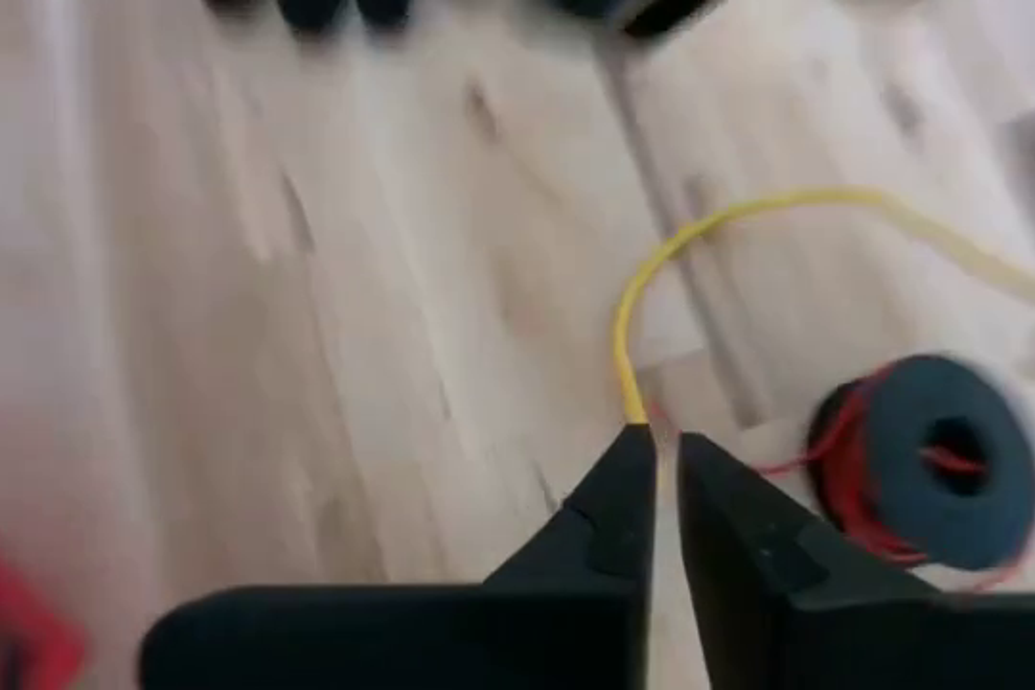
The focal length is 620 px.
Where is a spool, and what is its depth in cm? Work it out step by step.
Pixel: (961, 516)
Endpoints: (864, 379), (1025, 544)
Apparent span = √((1025 − 864)² + (544 − 379)²) = 231 px
Real span ≈ 6.8 cm
Depth = focal length × real span / apparent span = 620 × 6.8 / 231 = 18.3 cm
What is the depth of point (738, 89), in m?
0.259
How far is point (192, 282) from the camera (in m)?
0.183
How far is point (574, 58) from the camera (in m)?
0.243
